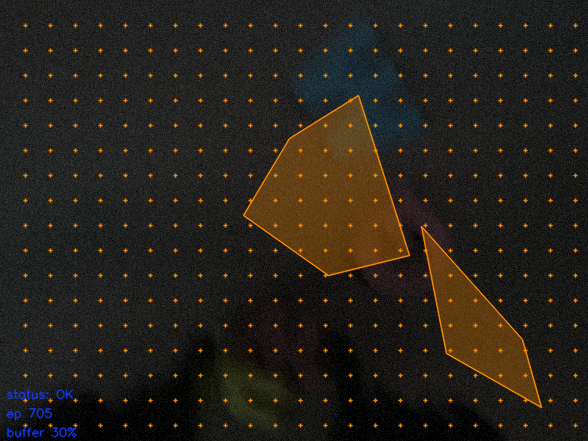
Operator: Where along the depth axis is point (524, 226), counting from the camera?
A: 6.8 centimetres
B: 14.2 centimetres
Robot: B
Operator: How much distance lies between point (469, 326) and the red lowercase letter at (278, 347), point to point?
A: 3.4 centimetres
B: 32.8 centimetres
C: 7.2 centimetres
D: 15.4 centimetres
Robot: C
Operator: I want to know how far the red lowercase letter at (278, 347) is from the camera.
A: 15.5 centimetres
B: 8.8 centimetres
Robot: A
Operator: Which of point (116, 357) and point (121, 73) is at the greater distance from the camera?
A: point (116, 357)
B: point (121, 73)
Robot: A
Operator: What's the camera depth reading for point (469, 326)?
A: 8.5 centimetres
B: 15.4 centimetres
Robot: B
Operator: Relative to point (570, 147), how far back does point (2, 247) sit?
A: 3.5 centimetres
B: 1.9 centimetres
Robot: A
